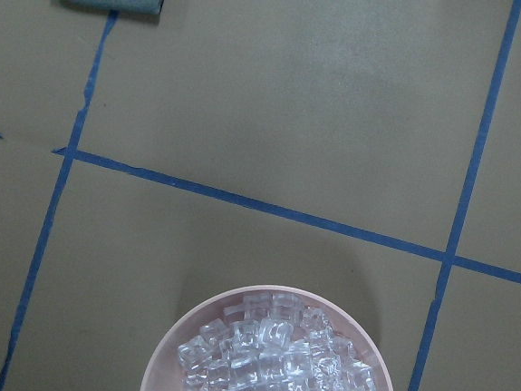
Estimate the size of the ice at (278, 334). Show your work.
Real span: about 2.7 cm
Edge pixels: (259, 331), (290, 336)
Apparent span = sqrt((290 - 259)^2 + (336 - 331)^2) = 31 px
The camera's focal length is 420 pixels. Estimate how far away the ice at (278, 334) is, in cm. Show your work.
Distance from the camera = focal length * real span / apparent span = 420 * 2.7 / 31 = 36.6 cm
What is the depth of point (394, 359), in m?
0.42
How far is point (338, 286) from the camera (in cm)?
42.6
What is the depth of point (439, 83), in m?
0.43
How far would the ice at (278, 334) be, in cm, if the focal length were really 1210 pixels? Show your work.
Distance from the camera = focal length * real span / apparent span = 1210 * 2.7 / 31 = 105.4 cm
